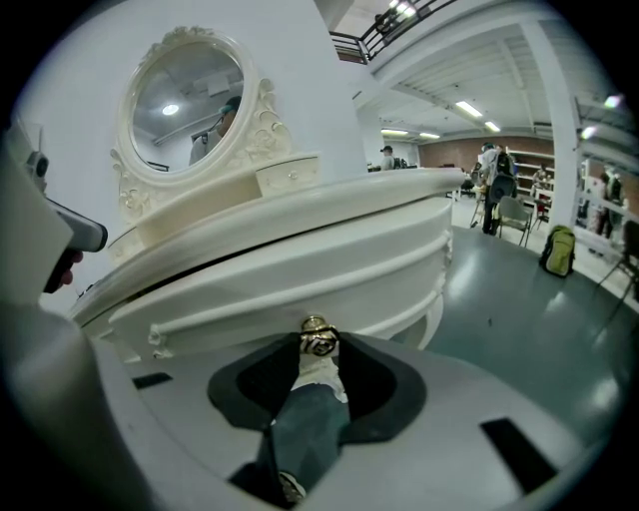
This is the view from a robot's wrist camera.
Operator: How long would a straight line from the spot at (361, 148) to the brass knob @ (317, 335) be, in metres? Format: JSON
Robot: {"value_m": 0.705}
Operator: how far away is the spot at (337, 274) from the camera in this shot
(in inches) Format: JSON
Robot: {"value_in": 3.8}
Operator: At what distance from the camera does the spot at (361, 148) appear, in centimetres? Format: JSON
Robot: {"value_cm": 54.1}
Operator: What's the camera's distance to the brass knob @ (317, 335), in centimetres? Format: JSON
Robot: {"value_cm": 9.6}
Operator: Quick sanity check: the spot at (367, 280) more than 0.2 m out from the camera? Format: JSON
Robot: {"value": false}
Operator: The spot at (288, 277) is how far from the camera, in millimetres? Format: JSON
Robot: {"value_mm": 95}
